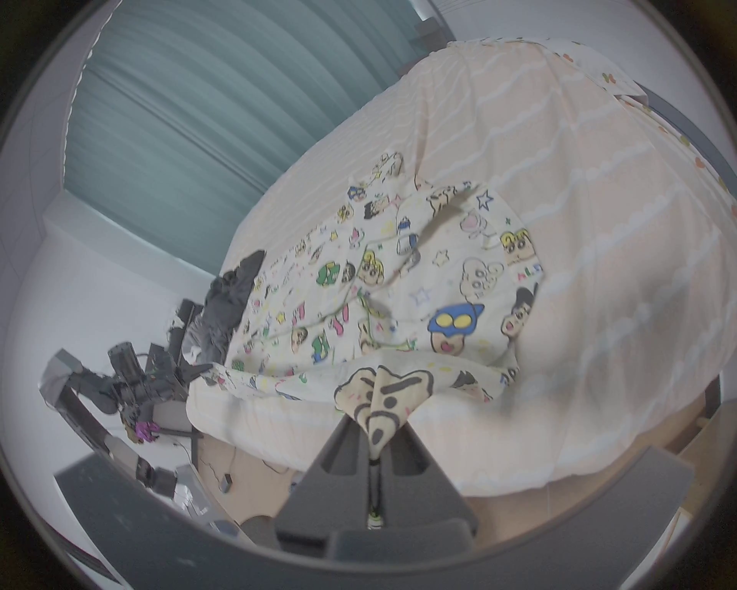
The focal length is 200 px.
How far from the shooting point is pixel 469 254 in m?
0.20

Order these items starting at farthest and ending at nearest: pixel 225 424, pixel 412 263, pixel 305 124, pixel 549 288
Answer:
pixel 305 124
pixel 225 424
pixel 412 263
pixel 549 288

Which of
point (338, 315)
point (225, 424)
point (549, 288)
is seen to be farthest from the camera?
point (225, 424)

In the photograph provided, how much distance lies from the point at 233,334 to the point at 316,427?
498mm

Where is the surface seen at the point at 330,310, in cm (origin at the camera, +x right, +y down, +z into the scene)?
(-5.7, 2.4, 30.3)

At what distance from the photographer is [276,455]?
0.882 ft

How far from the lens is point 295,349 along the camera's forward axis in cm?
32.4

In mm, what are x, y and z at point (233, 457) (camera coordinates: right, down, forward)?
(-979, 1188, 1016)

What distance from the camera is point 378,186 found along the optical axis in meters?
0.34

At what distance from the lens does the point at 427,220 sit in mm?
232

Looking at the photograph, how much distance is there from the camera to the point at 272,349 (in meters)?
0.37

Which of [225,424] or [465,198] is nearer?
[465,198]

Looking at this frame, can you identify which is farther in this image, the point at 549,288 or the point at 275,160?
the point at 275,160

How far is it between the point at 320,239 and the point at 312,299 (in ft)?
0.48

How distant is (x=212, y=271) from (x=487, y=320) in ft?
10.07

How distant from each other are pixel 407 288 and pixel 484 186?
0.16 meters

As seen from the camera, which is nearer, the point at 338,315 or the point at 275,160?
the point at 338,315

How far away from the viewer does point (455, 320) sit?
0.18m

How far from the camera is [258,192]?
1549 millimetres

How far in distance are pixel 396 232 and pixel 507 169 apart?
6.98 inches

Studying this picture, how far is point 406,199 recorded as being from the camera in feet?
0.87

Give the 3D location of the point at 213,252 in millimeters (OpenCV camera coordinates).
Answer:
(-1862, -510, 2004)

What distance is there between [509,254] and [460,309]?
0.245 ft
